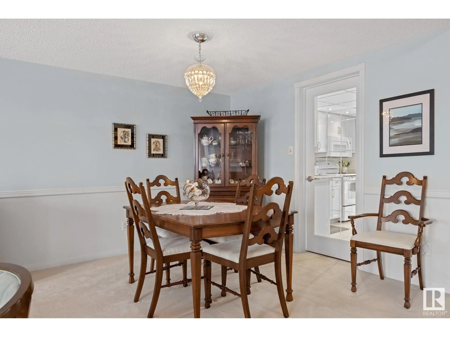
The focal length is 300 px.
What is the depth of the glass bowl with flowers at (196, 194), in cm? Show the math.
Edges: (180, 208), (210, 208)
Actual size ≈ 25.8 cm
Apparent size = 210 - 180 = 30 px
Depth = focal length × actual size / apparent size = 300 × 25.8 / 30 = 258.0 cm
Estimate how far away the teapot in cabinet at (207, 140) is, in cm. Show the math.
Edges: (200, 140), (213, 140)
Actual size ≈ 18.1 cm
Apparent size = 213 - 200 = 13 px
Depth = focal length × actual size / apparent size = 300 × 18.1 / 13 = 417.7 cm
